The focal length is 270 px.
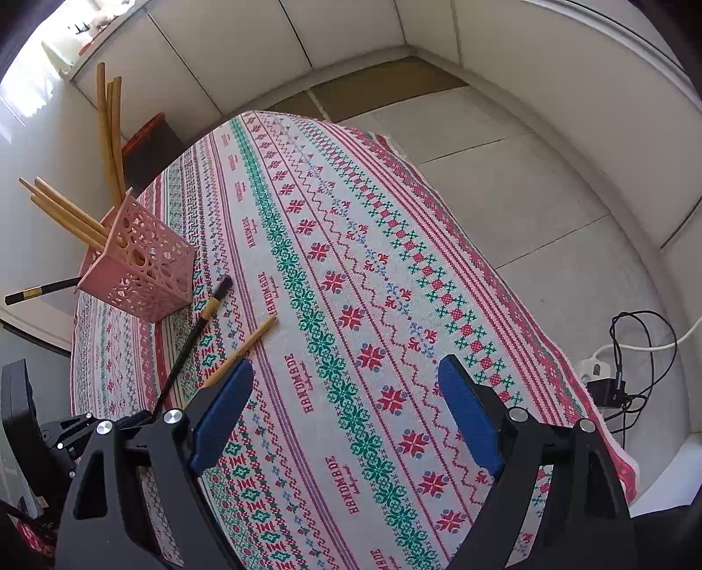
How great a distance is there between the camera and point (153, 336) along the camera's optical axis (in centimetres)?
22.7

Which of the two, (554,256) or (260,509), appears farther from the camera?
(554,256)

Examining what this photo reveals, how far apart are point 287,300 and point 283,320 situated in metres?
0.015

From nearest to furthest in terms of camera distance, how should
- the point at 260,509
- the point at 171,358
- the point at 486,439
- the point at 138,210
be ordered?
the point at 486,439, the point at 260,509, the point at 138,210, the point at 171,358

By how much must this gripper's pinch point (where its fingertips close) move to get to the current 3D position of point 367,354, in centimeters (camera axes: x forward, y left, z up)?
(3.0, -1.1, -0.2)

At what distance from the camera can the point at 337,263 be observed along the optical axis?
7.50 inches

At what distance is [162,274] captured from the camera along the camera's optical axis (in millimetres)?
194

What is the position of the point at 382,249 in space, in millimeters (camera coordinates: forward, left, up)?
(184, -25, 28)

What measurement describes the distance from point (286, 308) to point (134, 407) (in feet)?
0.703

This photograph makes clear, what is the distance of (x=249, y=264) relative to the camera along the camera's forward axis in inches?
8.54

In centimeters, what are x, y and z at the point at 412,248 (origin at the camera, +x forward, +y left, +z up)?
(17.7, -4.4, 2.8)

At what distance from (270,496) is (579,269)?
552 millimetres

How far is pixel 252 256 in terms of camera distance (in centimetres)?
22.0

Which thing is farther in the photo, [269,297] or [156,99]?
[156,99]

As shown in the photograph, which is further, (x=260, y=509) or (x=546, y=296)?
(x=546, y=296)

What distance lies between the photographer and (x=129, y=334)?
0.243m

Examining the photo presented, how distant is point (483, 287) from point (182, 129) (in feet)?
3.967

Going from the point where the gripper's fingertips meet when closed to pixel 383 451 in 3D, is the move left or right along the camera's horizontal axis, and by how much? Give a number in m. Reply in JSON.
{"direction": "right", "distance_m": 0.020}

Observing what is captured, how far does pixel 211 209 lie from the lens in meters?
0.272

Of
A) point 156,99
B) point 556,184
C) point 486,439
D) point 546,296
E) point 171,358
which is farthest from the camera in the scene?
point 156,99

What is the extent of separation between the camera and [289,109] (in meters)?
0.849

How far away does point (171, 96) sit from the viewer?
2.196ft

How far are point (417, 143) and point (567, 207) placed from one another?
386 millimetres

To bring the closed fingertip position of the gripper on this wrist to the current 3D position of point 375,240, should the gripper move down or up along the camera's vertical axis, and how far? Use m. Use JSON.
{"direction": "up", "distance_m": 0.072}

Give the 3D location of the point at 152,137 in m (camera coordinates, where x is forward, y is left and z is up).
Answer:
(0.604, 0.629, 0.494)

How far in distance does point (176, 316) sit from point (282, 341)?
129mm

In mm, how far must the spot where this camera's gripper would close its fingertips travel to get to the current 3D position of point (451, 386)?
52
